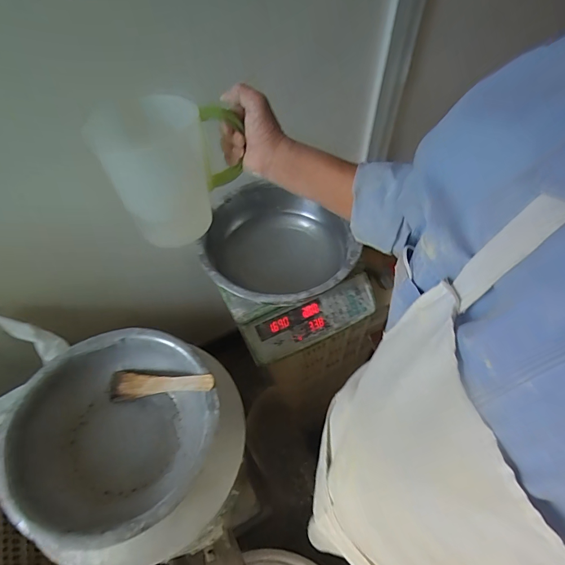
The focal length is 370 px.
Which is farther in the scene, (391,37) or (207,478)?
(391,37)

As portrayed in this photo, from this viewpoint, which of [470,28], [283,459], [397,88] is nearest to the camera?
[470,28]

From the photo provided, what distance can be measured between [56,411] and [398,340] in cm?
55.5

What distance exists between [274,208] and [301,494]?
3.032ft

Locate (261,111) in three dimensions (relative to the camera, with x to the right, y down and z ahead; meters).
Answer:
(-0.024, -0.196, 0.423)

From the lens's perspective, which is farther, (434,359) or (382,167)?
(382,167)

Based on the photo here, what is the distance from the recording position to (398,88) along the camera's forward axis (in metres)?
0.903

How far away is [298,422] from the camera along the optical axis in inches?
49.02

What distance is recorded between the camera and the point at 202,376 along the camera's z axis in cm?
58.4

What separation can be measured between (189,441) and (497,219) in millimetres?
540

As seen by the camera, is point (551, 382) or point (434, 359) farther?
point (434, 359)

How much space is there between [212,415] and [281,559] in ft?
2.178

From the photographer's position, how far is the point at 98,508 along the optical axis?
1.749ft

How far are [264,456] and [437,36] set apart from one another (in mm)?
1193

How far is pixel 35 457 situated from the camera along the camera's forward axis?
535 mm

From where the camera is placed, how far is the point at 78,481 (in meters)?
0.559

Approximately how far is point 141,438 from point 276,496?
73.4 centimetres

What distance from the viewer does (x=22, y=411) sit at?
0.538 meters

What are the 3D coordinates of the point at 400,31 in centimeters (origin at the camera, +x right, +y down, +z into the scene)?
(25.2, -53.4, 78.3)

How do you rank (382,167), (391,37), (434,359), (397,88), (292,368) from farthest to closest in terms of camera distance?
(292,368)
(397,88)
(391,37)
(382,167)
(434,359)

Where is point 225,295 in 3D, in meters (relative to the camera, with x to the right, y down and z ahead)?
(-0.124, 0.029, 0.795)

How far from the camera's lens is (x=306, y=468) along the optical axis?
48.15 inches

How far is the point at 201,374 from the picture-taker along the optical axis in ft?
1.959
